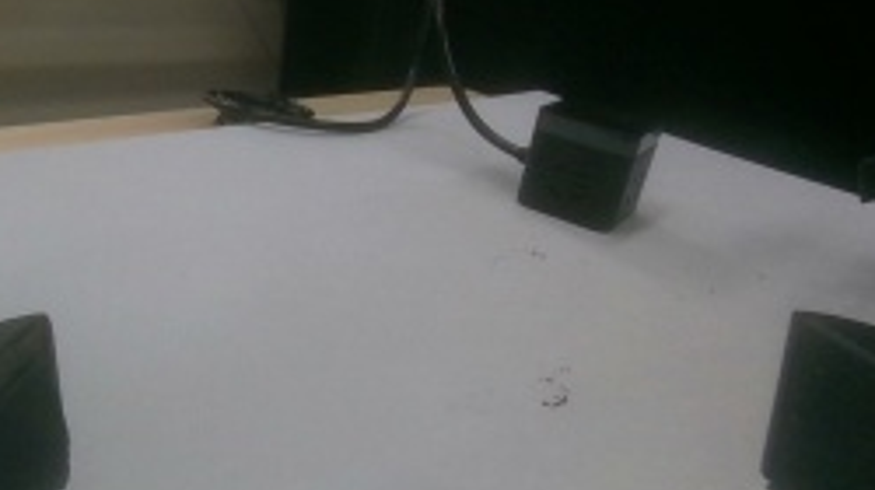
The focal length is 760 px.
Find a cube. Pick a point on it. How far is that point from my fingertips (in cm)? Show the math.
Where the fingertips would meet: pixel (404, 344), depth ≈ 11.4 cm
Cube: pixel (586, 162), depth ≈ 41.5 cm
Forward = object depth − fingertip depth = 41.5 − 11.4 = 30.1 cm
Right of the fingertips ≈ 12.5 cm
Down from the fingertips ≈ -8.0 cm
Distance = √(forward² + right² + down²) = √(30.1² + 12.5² + (-8.0)²) = 33.6 cm
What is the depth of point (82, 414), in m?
0.234
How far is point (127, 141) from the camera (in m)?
0.450
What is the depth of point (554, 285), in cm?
36.1
